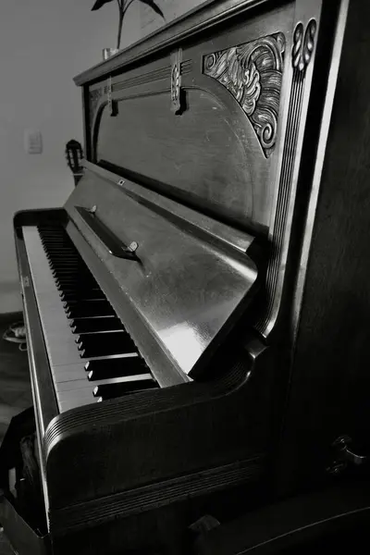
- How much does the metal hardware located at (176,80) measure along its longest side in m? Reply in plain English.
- 0.15 m.
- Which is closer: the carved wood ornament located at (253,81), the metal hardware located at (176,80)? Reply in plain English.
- The carved wood ornament is the nearer one.
